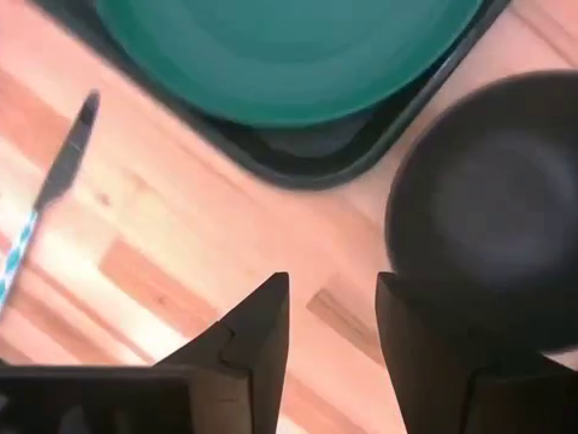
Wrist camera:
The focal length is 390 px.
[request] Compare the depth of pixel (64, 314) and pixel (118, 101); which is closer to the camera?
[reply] Pixel (118, 101)
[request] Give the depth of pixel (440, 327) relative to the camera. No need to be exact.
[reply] 7 cm
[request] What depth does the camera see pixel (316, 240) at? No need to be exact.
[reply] 29 cm
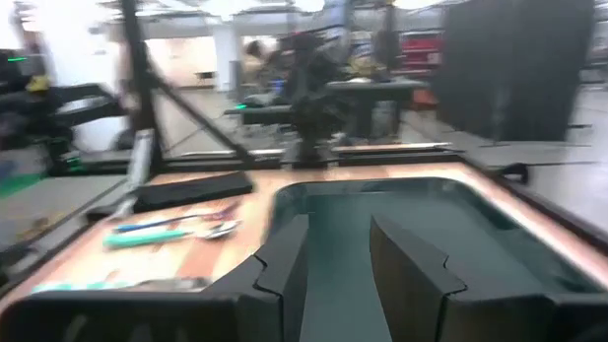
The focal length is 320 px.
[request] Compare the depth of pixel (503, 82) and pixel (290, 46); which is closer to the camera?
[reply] Pixel (290, 46)
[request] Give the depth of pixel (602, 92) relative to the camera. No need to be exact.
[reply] 431 cm
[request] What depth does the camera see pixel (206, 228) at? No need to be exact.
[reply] 51 cm
